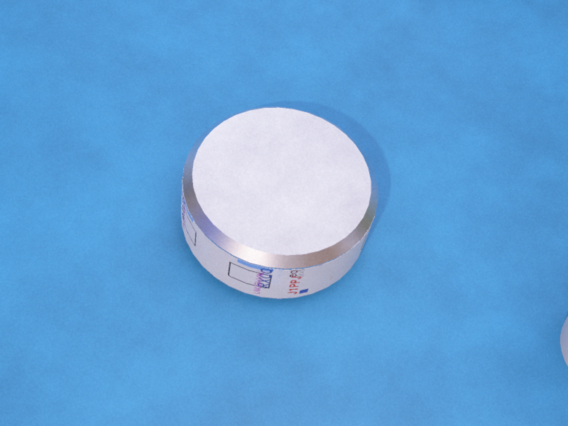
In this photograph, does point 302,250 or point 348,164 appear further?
point 348,164

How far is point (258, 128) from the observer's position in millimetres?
384

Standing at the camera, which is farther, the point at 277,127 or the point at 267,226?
the point at 277,127

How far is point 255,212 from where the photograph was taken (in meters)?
0.359

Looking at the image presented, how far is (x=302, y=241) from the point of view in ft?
1.163

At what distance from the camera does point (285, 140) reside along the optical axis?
38.2 cm

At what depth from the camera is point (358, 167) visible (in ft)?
1.242

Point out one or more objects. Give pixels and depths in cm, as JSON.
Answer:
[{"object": "can", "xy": [277, 201], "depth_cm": 36.4}]

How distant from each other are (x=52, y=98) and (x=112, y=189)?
0.202 feet

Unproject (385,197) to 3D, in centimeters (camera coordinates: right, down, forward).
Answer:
(4.8, -0.8, 41.5)

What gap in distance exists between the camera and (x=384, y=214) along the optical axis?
0.410 m

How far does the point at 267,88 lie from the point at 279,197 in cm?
9.7

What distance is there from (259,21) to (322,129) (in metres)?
0.109

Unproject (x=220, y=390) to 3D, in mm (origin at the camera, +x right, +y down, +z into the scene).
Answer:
(-26, 72, 352)

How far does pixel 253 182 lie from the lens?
0.368 m

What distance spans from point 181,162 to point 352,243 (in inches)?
3.93

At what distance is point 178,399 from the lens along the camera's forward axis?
13.71 inches

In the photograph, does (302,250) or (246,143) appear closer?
(302,250)
